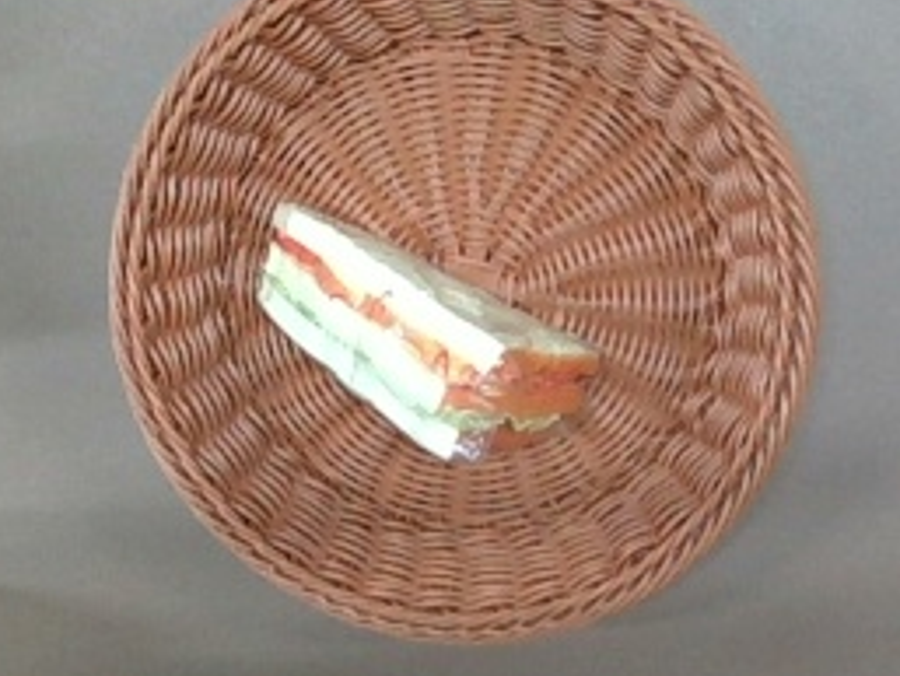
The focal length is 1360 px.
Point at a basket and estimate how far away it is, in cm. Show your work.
Position in the image: (639, 131)
Endpoints: (211, 33), (717, 538)
Size in pixels = √((717 - 211)² + (538 - 33)²) = 715 px
True size ≈ 29.2 cm
Depth = focal length × true size / size in pixels = 1360 × 29.2 / 715 = 55.5 cm
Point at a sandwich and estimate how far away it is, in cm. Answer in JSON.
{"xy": [421, 338], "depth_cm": 51.2}
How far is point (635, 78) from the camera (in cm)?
57.2
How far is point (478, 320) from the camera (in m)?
0.519
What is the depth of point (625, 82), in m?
0.577
